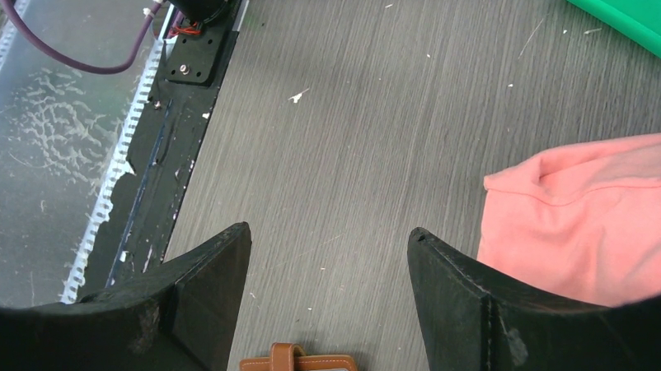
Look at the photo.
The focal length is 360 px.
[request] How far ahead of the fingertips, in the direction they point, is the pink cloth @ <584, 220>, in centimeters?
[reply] 4.0 centimeters
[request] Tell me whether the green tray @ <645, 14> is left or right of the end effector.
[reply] right
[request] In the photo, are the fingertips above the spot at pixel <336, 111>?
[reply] no
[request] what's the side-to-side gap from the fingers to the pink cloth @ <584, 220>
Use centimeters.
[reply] right 15.3 centimeters
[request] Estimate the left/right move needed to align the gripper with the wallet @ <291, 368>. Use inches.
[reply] left 1.1 inches
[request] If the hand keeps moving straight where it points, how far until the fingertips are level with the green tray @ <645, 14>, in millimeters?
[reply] 148 millimeters
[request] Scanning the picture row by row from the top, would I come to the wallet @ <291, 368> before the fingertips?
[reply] no
